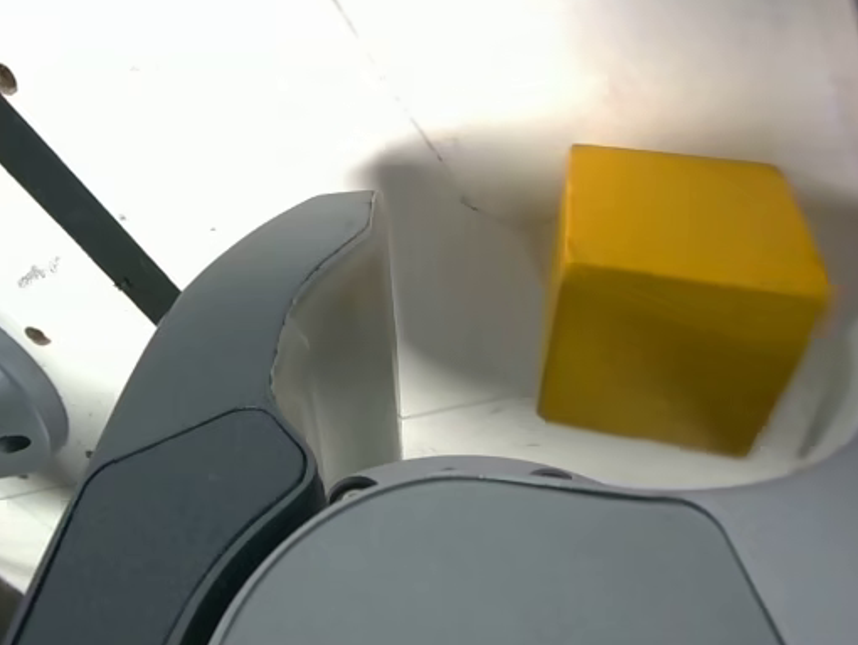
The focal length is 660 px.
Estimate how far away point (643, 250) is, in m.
0.10
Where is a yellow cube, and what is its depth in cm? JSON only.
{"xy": [680, 292], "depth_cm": 10.1}
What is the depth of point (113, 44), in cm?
14.9
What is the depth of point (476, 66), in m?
0.13
